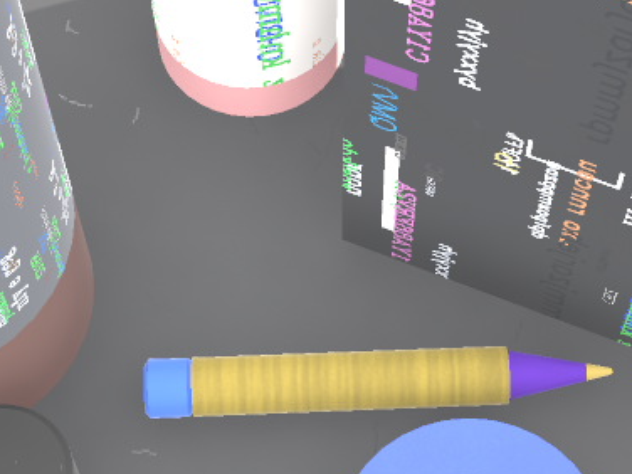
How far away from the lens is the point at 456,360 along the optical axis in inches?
17.16

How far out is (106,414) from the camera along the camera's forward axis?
44.6 centimetres

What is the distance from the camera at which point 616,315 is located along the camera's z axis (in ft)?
1.44

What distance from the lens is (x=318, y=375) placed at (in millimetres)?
435

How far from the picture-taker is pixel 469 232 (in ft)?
1.42

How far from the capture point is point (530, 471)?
419 millimetres

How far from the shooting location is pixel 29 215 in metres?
0.38
